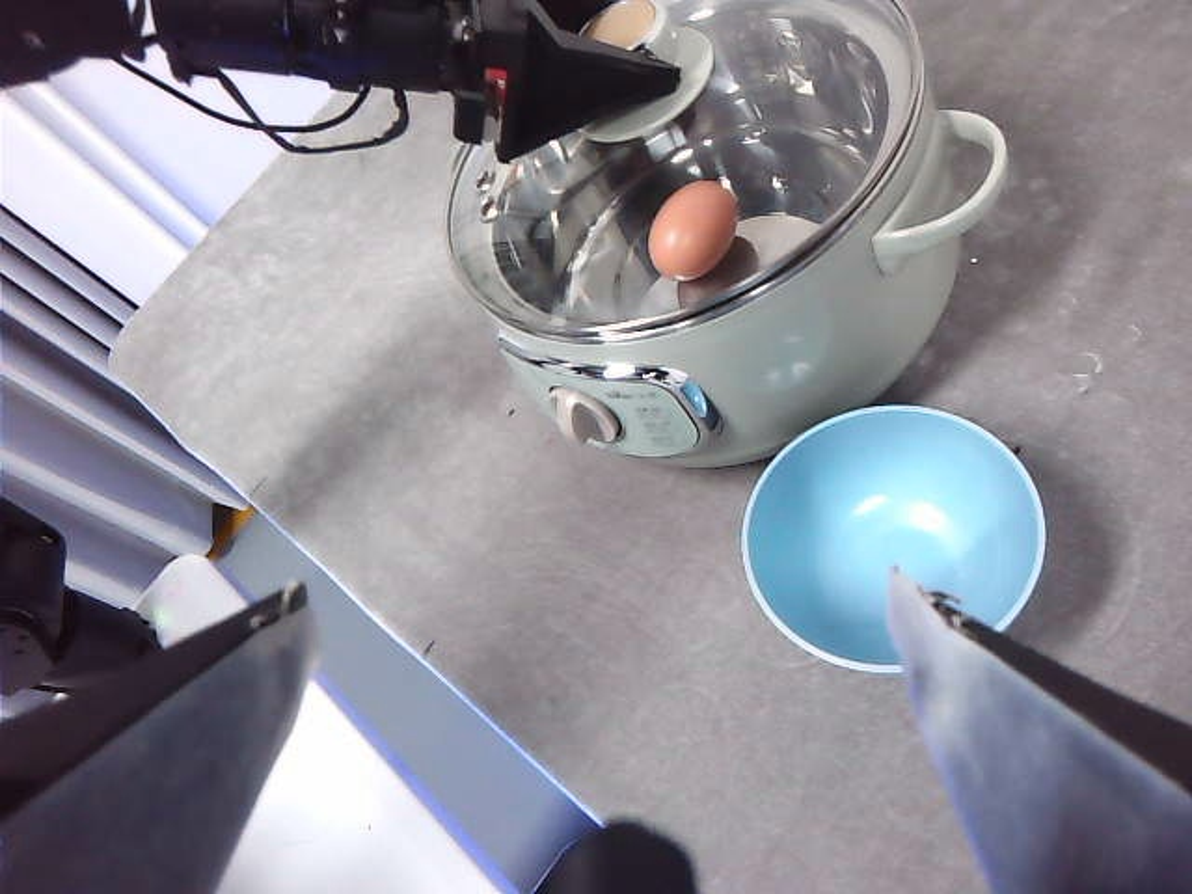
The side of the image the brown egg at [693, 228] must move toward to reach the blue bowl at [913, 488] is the right.
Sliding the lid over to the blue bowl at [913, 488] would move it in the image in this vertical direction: down.
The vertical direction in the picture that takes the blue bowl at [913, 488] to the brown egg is up.
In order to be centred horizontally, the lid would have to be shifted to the left.
